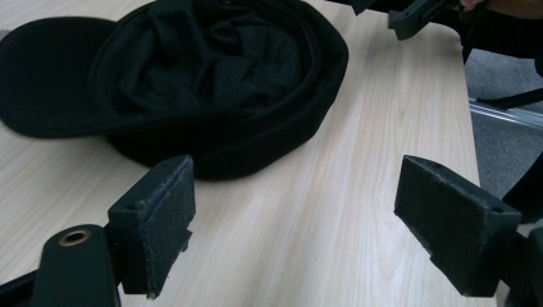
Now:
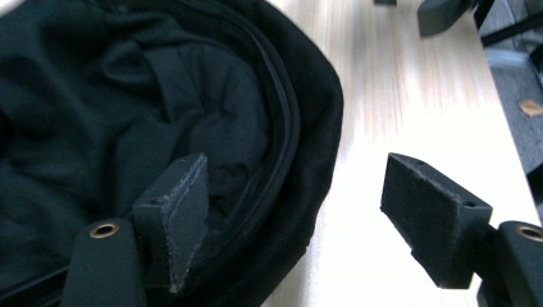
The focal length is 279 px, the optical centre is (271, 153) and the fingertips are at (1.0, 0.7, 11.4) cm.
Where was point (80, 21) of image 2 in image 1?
[206, 3]
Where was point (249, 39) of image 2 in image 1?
[297, 25]
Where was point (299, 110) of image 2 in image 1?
[321, 61]
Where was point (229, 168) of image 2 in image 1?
[276, 87]
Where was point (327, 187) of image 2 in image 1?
[332, 100]
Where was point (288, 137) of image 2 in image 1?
[313, 71]
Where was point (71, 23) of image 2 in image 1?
[202, 3]
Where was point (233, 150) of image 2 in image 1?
[279, 78]
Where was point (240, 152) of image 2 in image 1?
[282, 80]
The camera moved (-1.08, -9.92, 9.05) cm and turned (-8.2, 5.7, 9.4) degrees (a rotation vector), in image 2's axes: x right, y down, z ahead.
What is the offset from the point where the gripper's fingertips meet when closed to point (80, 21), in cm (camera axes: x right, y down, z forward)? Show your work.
Match in image 1: (206, 3)
Lens distortion: small
Corrected for the turn = (206, 3) rotated by (8.2, -5.7, -9.4) degrees = (138, -42)
Shift in y = -42 - 21 = -63 px
Pixels from centre = -42 - 153 = -195 px
Depth = (focal length · move down - pixels from centre · move ahead) / shift = (279 · (-9.92) - (-195) · 9.05) / (-63) = (-2767.68 - (-1764.75)) / (-63) = -1002.93 / (-63) = 15.9 cm
Right of the camera ≈ -11.0 cm
Down from the camera ≈ -7.7 cm
Offset = (right, down, depth) - fingertips = (-11.0, -7.7, 15.9) - (1.0, 0.7, 11.4) = (-12.0, -8.4, 4.5) cm
Between the fingers? no
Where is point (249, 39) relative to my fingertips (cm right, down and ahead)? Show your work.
Match in image 1: (297, 25)
Lens distortion: small
Corrected for the turn = (297, 25) rotated by (8.2, -5.7, -9.4) degrees = (244, -27)
Shift in y = -27 - 39 = -66 px
Pixels from centre = -27 - 153 = -180 px
Depth = (focal length · move down - pixels from centre · move ahead) / shift = (279 · (-9.92) - (-180) · 9.05) / (-66) = (-2767.68 - (-1629)) / (-66) = -1138.68 / (-66) = 17.3 cm
Right of the camera = (x - centre x) · depth / focal length = (249 - 271) · 17.3 / 279 = -1.4 cm
Down from the camera = (y - centre y) · depth / focal length = (39 - 153) · 17.3 / 279 = -7.1 cm
Offset = (right, down, depth) - fingertips = (-1.4, -7.1, 17.3) - (1.0, 0.7, 11.4) = (-2.4, -7.8, 5.9) cm
Between the fingers? no
